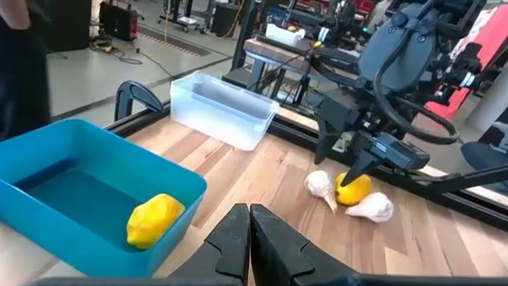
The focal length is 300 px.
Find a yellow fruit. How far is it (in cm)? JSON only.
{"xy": [351, 193], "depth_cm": 44.2}
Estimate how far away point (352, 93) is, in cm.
39.1
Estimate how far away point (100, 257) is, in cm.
23.5
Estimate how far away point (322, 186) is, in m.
0.449
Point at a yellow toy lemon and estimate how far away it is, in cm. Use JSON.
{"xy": [154, 215], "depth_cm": 28.0}
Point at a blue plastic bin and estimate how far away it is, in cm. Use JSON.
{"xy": [67, 178], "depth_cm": 35.0}
